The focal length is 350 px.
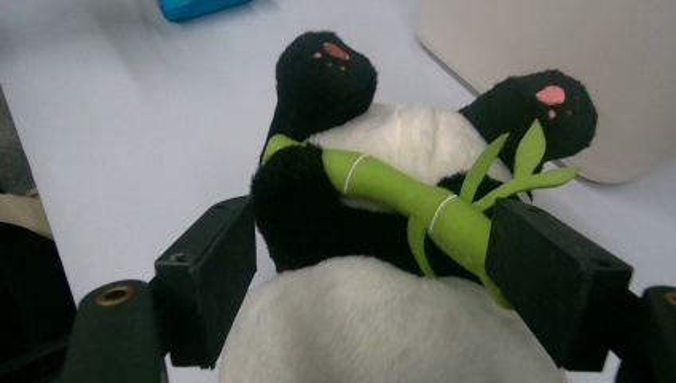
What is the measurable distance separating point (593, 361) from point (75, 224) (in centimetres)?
31.3

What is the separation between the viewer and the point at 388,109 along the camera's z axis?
0.160 meters

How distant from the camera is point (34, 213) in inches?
14.18

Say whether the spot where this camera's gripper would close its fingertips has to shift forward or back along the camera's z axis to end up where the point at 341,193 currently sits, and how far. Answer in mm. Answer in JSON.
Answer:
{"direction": "forward", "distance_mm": 31}

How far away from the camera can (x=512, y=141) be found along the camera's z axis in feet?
0.496

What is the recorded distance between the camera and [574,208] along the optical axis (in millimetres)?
253

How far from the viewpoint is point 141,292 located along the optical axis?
61 mm

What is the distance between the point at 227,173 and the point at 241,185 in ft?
0.061

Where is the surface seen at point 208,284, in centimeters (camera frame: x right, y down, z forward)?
(-2.5, 1.8, 6.7)

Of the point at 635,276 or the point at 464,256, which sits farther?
the point at 635,276

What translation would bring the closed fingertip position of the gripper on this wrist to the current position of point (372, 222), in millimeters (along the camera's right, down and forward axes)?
(6, 7, 36)

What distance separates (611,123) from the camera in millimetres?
217

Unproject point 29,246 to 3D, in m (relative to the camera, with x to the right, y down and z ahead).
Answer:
(-0.296, 0.053, 0.331)

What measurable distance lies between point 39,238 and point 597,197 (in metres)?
0.505

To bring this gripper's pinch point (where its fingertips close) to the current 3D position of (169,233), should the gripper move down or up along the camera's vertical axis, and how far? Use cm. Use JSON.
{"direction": "down", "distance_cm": 2.5}

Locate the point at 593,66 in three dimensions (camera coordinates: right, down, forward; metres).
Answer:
(0.157, -0.076, 0.210)

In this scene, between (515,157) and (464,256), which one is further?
(515,157)

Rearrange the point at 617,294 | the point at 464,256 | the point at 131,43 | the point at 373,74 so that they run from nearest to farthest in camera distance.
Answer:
the point at 617,294 → the point at 464,256 → the point at 373,74 → the point at 131,43

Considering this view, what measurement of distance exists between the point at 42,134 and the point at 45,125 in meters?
0.012

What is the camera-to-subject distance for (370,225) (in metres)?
0.149

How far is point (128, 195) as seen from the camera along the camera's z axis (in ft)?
0.896

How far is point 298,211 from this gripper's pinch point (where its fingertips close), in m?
0.043

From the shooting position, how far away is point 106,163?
0.291 metres

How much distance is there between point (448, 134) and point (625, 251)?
182 millimetres

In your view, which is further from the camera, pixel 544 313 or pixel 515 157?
pixel 515 157

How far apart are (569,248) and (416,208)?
6.5 cm

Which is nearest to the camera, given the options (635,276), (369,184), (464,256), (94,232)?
(464,256)
